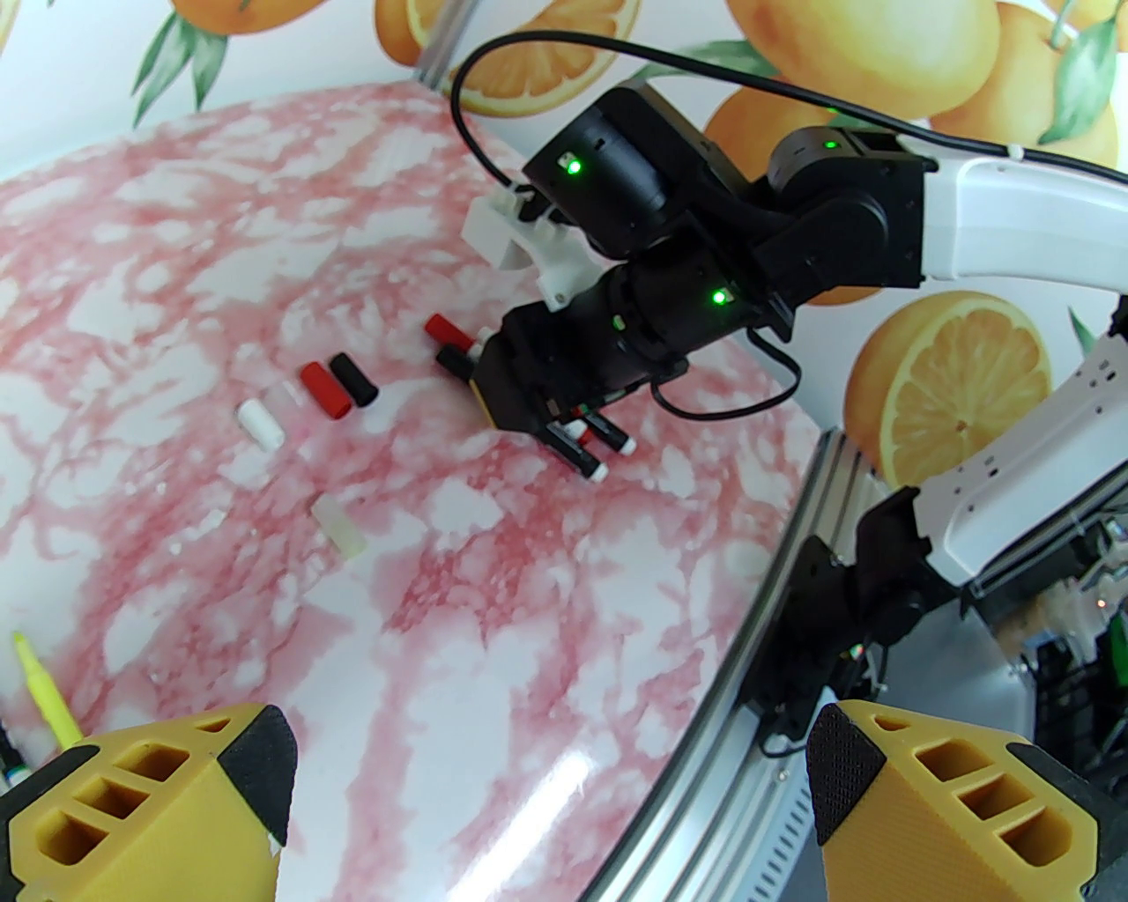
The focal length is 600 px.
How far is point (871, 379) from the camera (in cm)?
61.1
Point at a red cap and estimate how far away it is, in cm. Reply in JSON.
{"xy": [441, 327], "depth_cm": 41.7}
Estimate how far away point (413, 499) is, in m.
0.347
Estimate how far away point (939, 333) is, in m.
0.535
